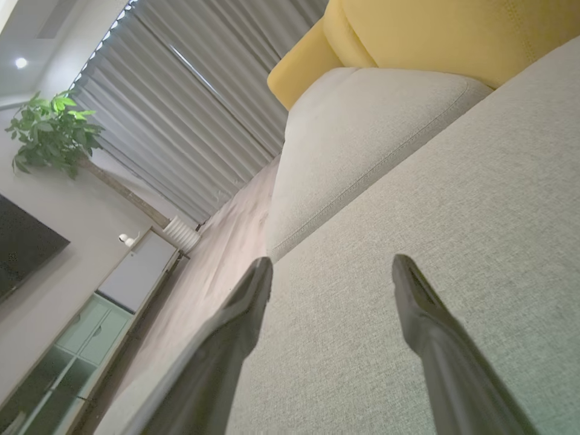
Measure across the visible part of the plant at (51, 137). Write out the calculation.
True span ≈ 75.5 cm
Edge pixels: (20, 169), (80, 110)
Apparent span = √((80 − 20)² + (169 − 110)²) = 84 px
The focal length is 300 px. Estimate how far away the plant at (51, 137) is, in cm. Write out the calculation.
Distance = focal length × true span / apparent span = 300 × 75.5 / 84 = 269.6 cm
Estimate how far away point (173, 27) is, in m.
2.980
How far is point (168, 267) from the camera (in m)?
2.775
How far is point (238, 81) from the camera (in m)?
3.269
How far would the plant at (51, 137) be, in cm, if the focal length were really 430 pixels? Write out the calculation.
Distance = focal length × true span / apparent span = 430 × 75.5 / 84 = 386.5 cm
